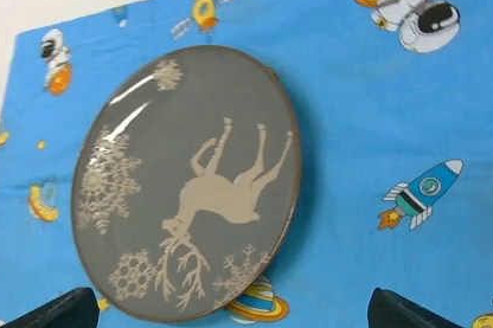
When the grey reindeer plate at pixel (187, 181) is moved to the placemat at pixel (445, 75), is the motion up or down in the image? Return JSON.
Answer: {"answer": "up"}
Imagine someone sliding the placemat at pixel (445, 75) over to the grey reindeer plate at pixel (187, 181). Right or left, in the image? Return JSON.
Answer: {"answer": "left"}
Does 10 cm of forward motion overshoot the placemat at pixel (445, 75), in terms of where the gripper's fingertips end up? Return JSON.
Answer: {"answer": false}
